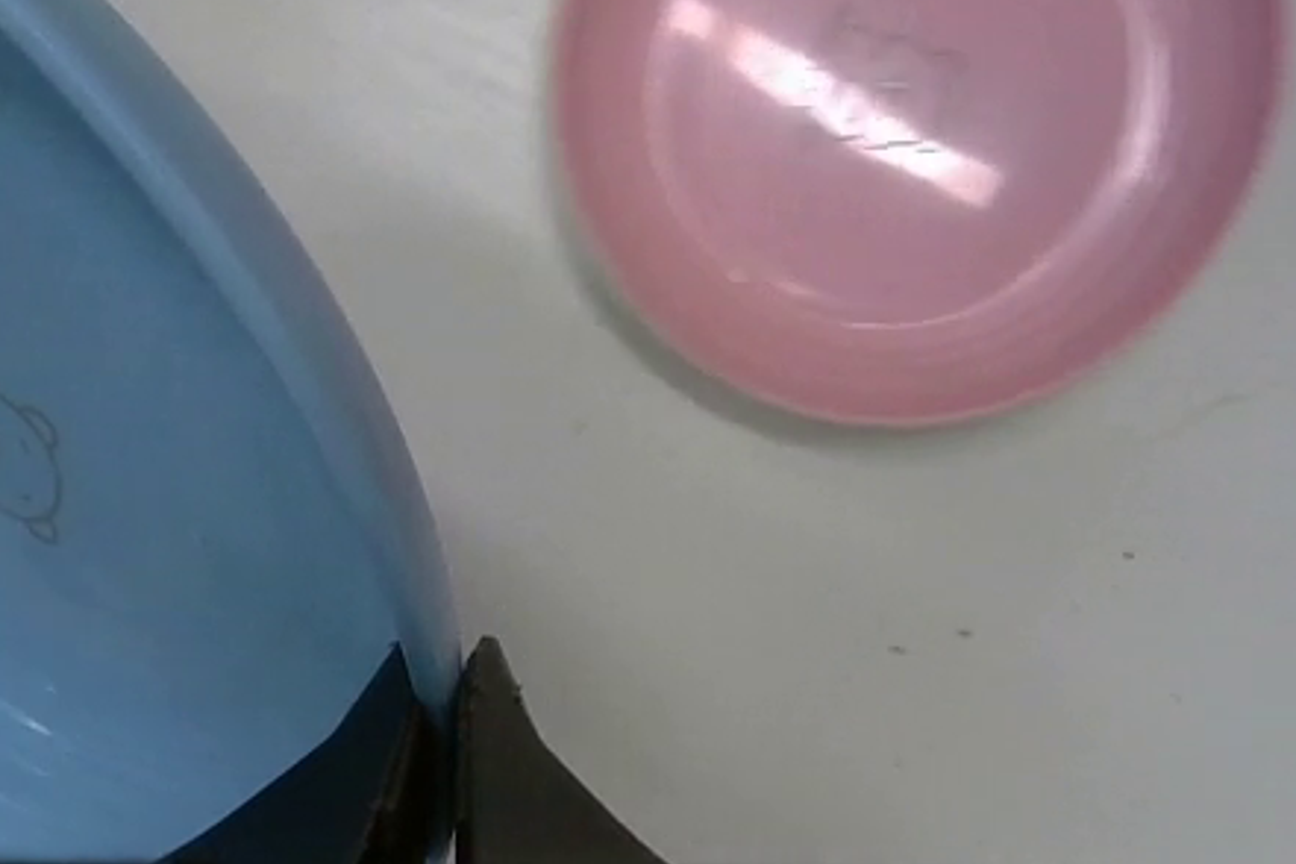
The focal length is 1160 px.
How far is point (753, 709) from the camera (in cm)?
38.6
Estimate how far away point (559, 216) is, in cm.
36.7
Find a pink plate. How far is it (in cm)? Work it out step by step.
Location: (921, 83)
Opposite edges: (559, 119), (1271, 119)
Size in the image = 1271 - 559 = 712 px
Actual size ≈ 20.8 cm
Distance from the camera = focal length · actual size / size in the image = 1160 · 20.8 / 712 = 33.9 cm
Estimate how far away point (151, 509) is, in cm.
16.7
